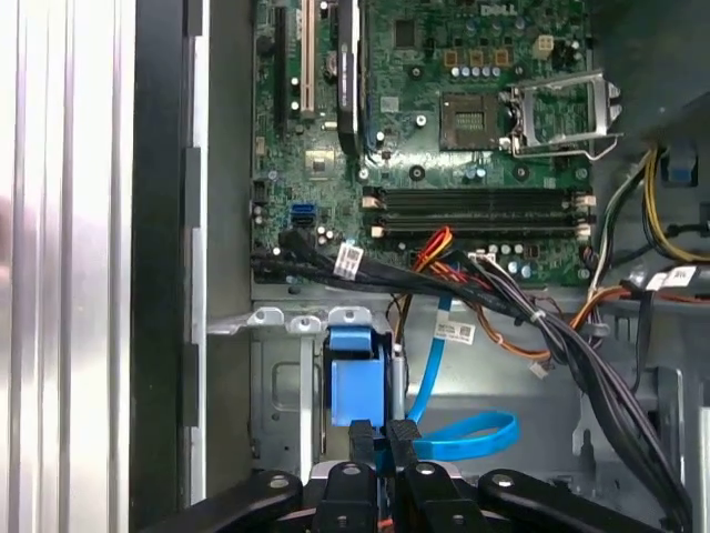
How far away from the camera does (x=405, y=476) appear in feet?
0.374

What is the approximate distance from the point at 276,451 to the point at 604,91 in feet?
1.124

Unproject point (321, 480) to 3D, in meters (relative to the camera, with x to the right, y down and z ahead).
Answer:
(-0.008, 0.054, 0.114)

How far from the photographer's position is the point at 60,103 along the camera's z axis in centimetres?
34.9

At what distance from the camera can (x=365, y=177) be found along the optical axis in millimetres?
321

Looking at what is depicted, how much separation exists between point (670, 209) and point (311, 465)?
316mm

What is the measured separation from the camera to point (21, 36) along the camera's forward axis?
1.155ft

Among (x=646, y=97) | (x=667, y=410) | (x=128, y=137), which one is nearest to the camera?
(x=646, y=97)

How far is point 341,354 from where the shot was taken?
18.0 cm

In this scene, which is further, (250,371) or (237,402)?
(250,371)

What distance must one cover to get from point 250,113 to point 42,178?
0.588ft

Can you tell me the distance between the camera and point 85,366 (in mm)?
344

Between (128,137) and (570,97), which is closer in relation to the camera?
(570,97)

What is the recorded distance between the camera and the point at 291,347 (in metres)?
0.333

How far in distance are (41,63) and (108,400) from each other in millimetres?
274

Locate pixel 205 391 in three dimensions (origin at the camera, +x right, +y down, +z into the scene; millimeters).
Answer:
(-57, 47, 171)

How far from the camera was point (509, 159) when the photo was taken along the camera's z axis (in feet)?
1.045

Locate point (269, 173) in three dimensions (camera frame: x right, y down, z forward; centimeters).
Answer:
(-6.1, -7.1, 32.3)

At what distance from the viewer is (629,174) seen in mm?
321

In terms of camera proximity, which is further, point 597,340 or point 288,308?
point 288,308

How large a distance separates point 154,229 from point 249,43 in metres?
0.209

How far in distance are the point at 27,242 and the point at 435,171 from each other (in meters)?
0.325

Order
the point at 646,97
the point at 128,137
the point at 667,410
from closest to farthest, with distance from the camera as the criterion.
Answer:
the point at 646,97 < the point at 667,410 < the point at 128,137
